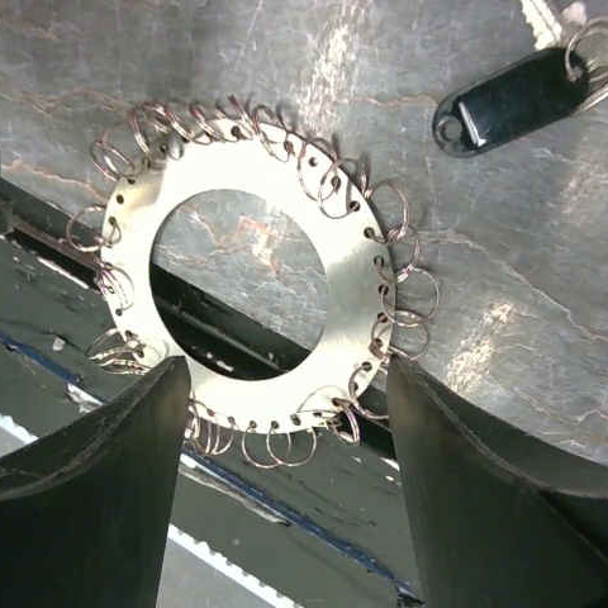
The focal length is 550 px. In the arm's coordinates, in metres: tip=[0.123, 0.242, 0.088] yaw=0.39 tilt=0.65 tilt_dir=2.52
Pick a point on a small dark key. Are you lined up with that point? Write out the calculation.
Small dark key: pixel (530, 95)
Going straight down, the gripper lands at: (360, 287)
Gap right in the image ≈ 0.054 m
Gap up in the image ≈ 0.070 m
Image right, in the arm's axes = (cos(yaw), sin(yaw)) = (cos(0.39), sin(0.39)) = (0.925, 0.380)
Image up, in the arm's axes = (-sin(yaw), cos(yaw)) = (-0.380, 0.925)
Move = gap right · image right + gap up · image up = 0.054 · (0.925, 0.380) + 0.070 · (-0.380, 0.925) = (0.023, 0.085) m
Goal = tip + move = (0.123, 0.242) + (0.023, 0.085) = (0.146, 0.327) m
Distance to move = √(0.023² + 0.085²) = 0.088 m
Lined up (within 0.02 m)? 0.088 ≥ 0.02, so no
